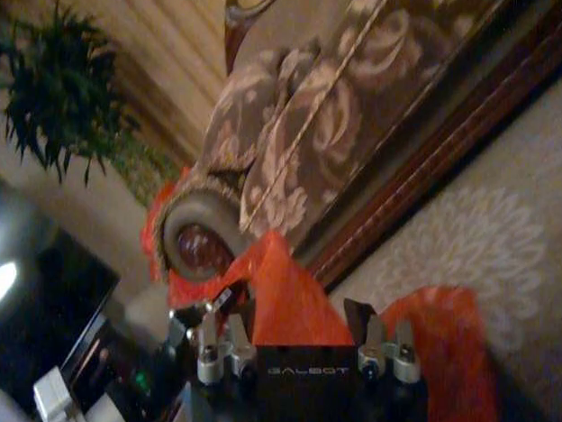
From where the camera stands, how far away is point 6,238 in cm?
184.5

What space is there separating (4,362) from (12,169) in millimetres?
952

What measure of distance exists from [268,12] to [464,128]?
1.134 meters

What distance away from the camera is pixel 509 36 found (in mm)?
651

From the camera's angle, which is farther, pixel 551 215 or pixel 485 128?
pixel 485 128

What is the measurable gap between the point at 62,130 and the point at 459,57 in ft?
6.662

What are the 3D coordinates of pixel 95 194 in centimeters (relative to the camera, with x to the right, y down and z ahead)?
(-141.5, -9.5, 222.2)

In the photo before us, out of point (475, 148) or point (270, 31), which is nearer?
point (475, 148)

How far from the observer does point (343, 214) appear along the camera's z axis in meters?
0.891

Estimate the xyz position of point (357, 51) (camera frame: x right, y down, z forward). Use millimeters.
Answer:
(169, -265, 649)

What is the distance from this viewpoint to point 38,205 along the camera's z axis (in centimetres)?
203.2

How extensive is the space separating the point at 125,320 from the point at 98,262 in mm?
375

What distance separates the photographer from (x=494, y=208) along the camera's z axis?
693 mm

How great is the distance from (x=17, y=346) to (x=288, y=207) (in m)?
2.036

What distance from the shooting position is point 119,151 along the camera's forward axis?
1.865 metres

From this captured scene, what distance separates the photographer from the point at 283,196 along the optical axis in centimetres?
80.7

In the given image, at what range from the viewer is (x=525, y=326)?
0.522 meters

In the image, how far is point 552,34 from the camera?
2.061 ft

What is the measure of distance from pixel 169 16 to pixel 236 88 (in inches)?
59.73

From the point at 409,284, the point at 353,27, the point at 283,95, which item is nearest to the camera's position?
the point at 353,27

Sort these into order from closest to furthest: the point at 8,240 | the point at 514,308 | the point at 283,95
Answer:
the point at 514,308 → the point at 283,95 → the point at 8,240

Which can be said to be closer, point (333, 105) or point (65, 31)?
point (333, 105)

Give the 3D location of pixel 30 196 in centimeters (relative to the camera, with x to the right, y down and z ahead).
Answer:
(-174.7, -7.8, 203.1)
